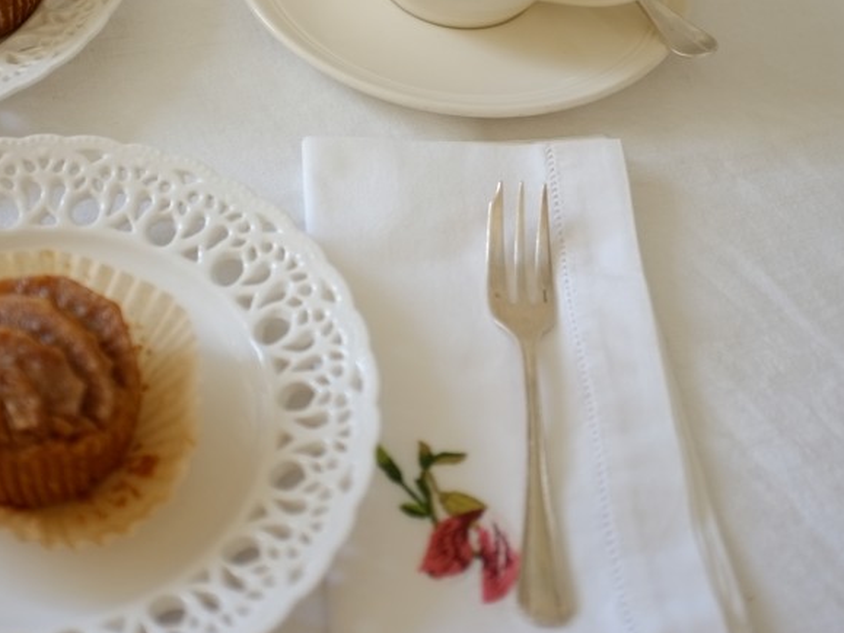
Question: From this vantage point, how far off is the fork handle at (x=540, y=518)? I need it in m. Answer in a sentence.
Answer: The distance from the camera to the fork handle at (x=540, y=518) is 0.469 m.

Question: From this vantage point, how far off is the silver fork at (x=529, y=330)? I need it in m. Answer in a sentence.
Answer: The distance from the camera to the silver fork at (x=529, y=330) is 0.510 m.

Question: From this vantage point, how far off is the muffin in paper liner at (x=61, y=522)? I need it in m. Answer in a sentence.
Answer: The distance from the camera to the muffin in paper liner at (x=61, y=522) is 0.461 m.

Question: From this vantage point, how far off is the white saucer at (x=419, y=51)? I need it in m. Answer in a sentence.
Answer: The distance from the camera to the white saucer at (x=419, y=51) is 0.600 m.

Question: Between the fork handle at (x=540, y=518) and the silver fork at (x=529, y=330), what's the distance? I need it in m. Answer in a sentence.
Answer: As the crow flies, the fork handle at (x=540, y=518) to the silver fork at (x=529, y=330) is 0.064 m.

